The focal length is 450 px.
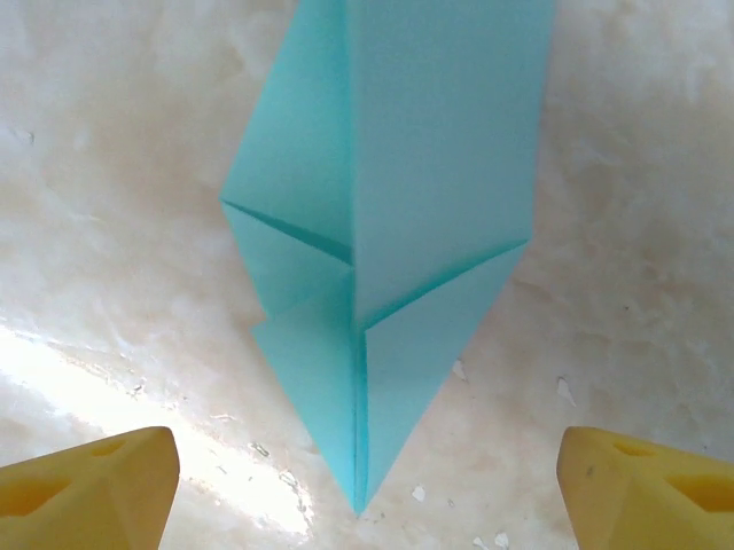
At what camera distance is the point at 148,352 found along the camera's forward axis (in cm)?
16.2

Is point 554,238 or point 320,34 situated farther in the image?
point 554,238

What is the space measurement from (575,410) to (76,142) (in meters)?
0.227

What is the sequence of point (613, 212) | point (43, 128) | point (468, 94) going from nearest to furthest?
point (43, 128) → point (468, 94) → point (613, 212)

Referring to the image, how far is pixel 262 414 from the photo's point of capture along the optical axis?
173 mm

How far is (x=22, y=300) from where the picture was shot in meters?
0.152

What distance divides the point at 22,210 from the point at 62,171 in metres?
0.018

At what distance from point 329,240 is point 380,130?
4.5cm

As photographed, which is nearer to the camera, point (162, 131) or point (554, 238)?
point (162, 131)

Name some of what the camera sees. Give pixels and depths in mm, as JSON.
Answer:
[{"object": "paper plane", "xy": [396, 206], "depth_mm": 172}]

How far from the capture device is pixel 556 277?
0.643 feet

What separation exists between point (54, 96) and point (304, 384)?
0.130m

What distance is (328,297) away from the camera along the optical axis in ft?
0.528

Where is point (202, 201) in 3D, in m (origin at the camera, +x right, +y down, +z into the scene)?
(-0.060, -0.029, 0.163)

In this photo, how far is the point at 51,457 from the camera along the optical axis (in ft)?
0.250

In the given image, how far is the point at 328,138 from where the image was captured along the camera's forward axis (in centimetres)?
17.0

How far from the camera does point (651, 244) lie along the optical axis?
0.205 metres

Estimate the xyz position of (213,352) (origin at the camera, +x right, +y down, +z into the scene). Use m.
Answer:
(-0.057, 0.027, 0.167)
